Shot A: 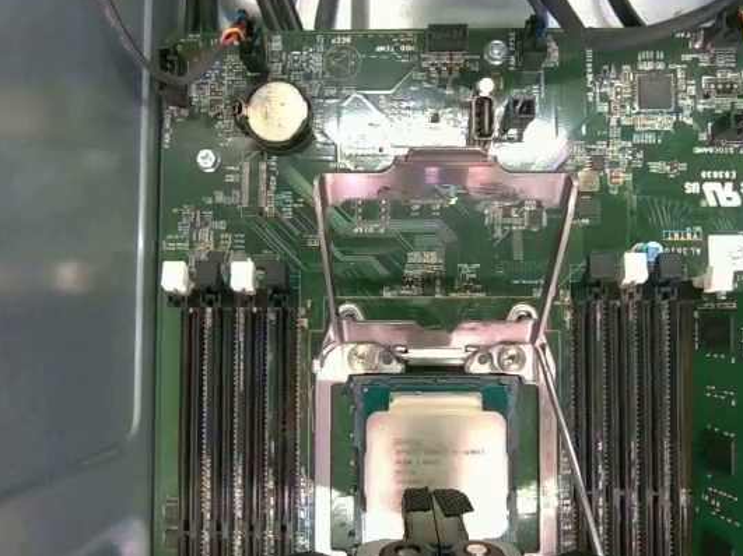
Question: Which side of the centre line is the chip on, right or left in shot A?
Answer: right

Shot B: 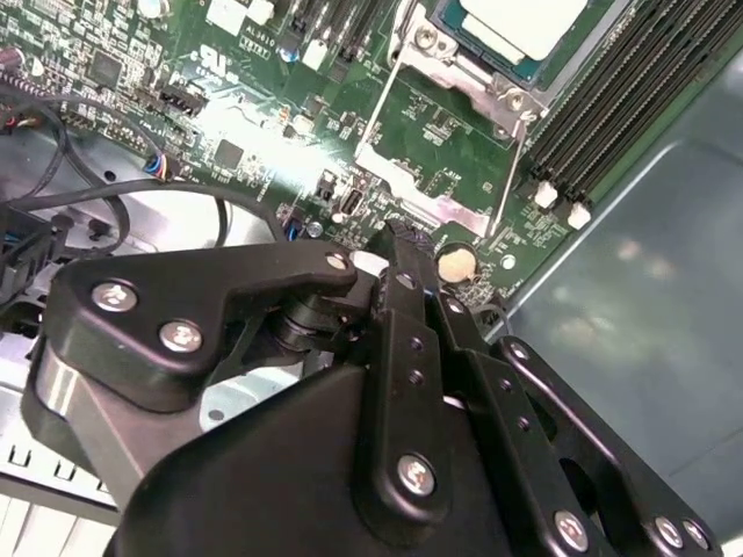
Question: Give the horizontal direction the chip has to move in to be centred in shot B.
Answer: right

